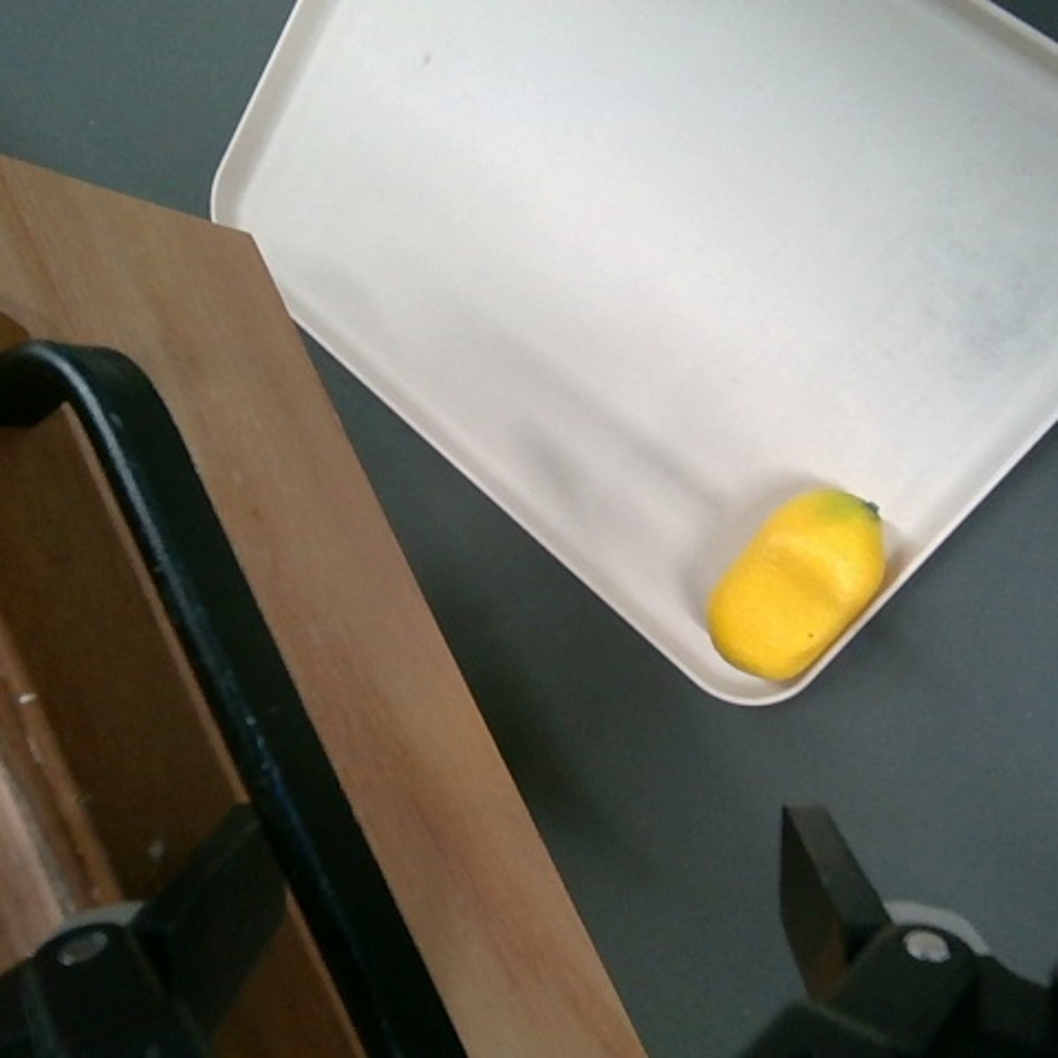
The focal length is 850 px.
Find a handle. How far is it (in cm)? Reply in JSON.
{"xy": [360, 935], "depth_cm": 12.8}
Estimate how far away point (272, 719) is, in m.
0.135
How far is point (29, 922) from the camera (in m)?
0.133
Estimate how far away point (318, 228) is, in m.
0.423
